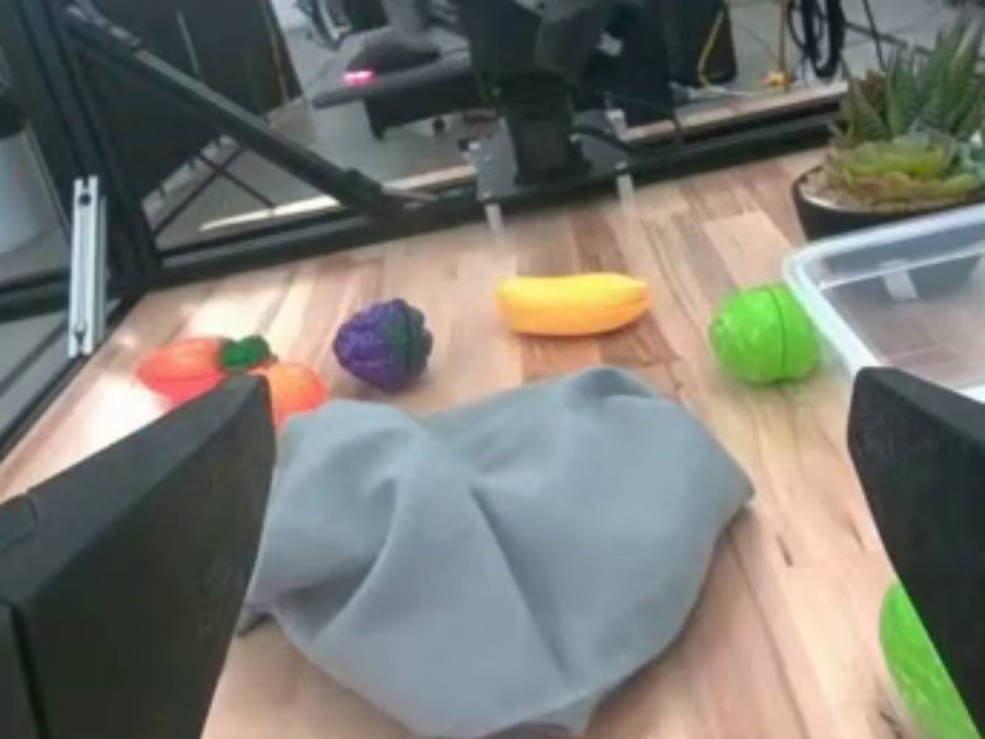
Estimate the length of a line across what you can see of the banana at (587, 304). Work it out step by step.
Actual size: about 8.4 cm
Opposite edges: (502, 310), (648, 300)
Size in pixels = sqrt((648 - 502)^2 + (310 - 300)^2) = 146 px
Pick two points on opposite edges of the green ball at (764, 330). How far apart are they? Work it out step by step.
Actual size: about 4.4 cm
Opposite edges: (764, 287), (764, 382)
Size in pixels = 382 - 287 = 95 px
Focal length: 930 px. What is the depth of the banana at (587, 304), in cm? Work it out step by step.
Depth = focal length * actual size / size in pixels = 930 * 8.4 / 146 = 53.5 cm
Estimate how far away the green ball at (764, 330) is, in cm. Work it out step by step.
Depth = focal length * actual size / size in pixels = 930 * 4.4 / 95 = 43.1 cm
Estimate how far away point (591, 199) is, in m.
0.748
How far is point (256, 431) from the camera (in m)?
0.099
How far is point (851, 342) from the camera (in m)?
0.330
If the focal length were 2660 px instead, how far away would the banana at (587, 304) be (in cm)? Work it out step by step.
Depth = focal length * actual size / size in pixels = 2660 * 8.4 / 146 = 153.0 cm
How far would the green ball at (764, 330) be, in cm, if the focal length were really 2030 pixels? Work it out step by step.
Depth = focal length * actual size / size in pixels = 2030 * 4.4 / 95 = 94.0 cm
